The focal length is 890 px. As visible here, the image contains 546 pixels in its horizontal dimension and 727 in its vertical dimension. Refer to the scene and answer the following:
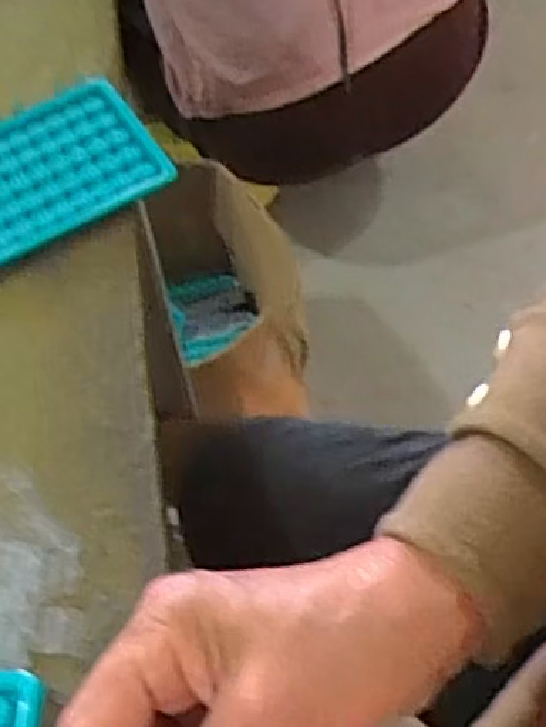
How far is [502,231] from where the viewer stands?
4.470 ft

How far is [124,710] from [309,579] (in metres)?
0.07

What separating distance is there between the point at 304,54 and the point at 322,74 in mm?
34

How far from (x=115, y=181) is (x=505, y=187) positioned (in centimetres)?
105.7

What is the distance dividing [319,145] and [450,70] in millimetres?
199

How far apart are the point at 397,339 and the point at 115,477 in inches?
37.53

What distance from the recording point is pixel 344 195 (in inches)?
55.22

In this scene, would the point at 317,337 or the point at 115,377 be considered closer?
the point at 115,377

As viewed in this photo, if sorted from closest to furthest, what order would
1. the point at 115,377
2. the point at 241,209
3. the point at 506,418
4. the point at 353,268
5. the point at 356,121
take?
1. the point at 506,418
2. the point at 115,377
3. the point at 241,209
4. the point at 356,121
5. the point at 353,268

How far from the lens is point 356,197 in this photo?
4.629 feet

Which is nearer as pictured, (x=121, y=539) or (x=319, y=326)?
(x=121, y=539)

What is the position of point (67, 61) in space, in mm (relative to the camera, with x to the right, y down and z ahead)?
(-122, -178, 526)

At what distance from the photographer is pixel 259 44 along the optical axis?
1.02m

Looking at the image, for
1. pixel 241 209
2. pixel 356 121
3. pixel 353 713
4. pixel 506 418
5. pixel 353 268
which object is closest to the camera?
pixel 353 713

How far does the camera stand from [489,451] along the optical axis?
0.902ft

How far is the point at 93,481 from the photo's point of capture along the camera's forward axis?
0.37 m

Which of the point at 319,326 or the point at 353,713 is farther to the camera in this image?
the point at 319,326

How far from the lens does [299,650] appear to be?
23.9 cm

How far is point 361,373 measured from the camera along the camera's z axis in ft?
4.30

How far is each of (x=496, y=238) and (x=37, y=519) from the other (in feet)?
3.64

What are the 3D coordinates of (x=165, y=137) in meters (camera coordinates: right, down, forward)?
(-0.148, -0.311, 1.228)

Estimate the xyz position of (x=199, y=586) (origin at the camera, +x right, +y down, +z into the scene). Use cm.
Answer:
(-2.2, 6.6, 25.8)

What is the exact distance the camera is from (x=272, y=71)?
1.04 m
